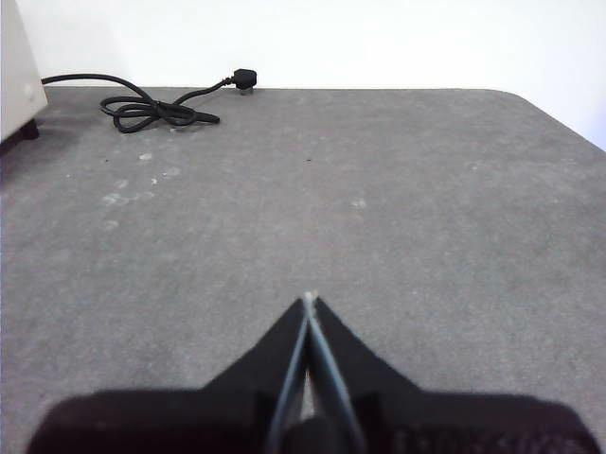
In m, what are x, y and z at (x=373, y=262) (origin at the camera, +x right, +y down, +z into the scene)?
(0.050, 0.029, 0.336)

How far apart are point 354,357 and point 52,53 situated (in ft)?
2.556

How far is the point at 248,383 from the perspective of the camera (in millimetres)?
80

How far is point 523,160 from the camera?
0.503 m

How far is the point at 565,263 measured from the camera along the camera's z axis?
0.341m

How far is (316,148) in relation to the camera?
516 mm

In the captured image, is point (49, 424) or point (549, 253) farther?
point (549, 253)

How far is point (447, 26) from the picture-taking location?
668 millimetres

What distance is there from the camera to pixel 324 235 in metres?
0.366

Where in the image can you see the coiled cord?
(156, 108)

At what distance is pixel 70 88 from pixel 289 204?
0.493m

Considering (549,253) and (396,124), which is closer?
(549,253)

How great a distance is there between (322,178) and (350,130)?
14.2 cm

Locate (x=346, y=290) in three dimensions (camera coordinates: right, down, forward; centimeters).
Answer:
(2.6, 4.7, 30.8)

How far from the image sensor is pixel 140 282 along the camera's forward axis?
1.012 feet

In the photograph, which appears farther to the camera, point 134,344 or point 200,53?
point 200,53

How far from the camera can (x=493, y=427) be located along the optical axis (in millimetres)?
52

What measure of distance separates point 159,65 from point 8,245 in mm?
445
